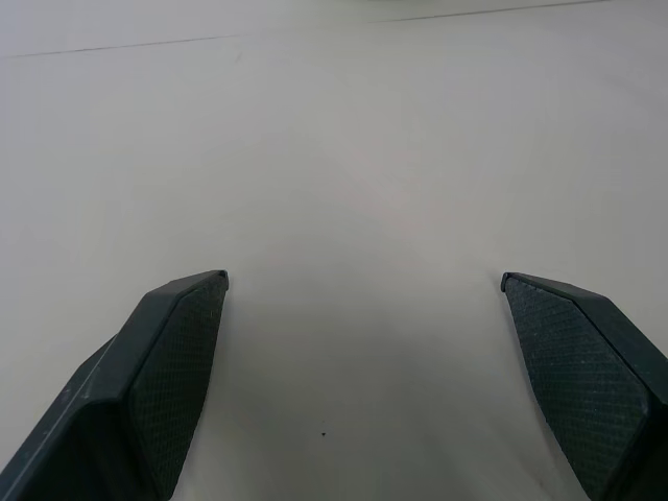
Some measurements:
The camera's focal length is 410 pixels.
The camera is separated from point (538, 284) by 0.086 m.
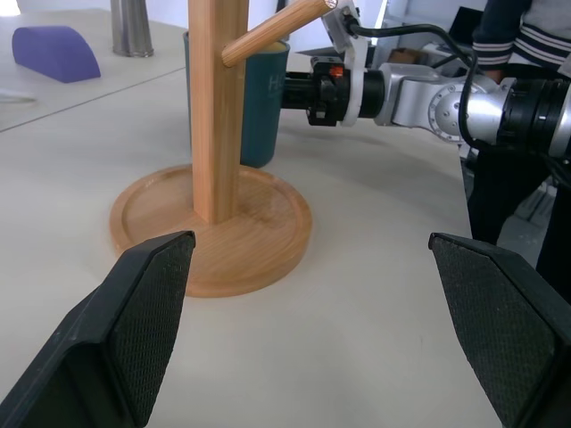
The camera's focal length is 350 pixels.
The camera is separated from point (277, 126) by 0.304 m.
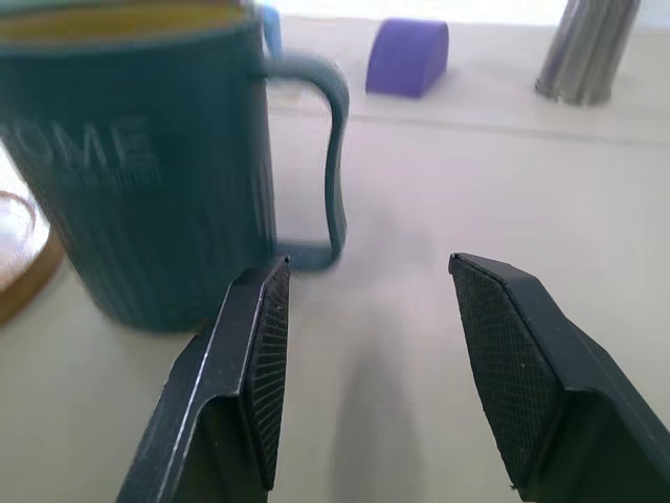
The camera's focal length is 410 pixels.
The camera is separated from point (219, 133) by 0.112 m.
